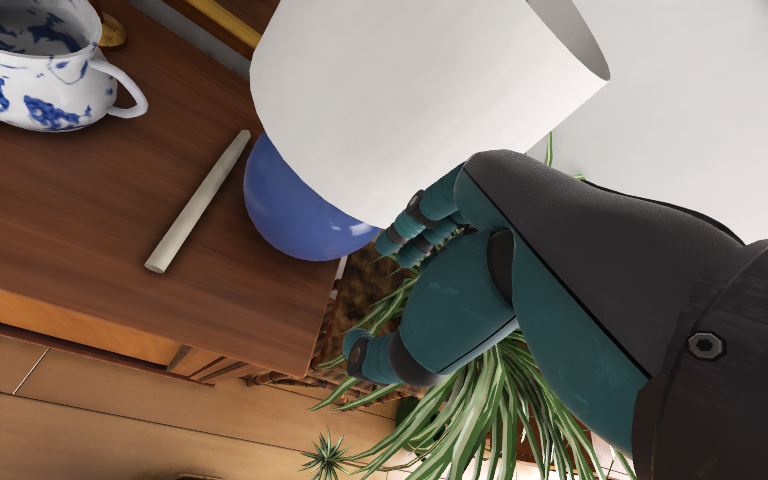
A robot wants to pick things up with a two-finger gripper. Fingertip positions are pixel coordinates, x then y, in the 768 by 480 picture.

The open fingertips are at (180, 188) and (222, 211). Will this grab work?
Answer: Yes

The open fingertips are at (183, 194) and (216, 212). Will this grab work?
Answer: Yes

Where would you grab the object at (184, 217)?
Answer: [[192, 185], [221, 199]]

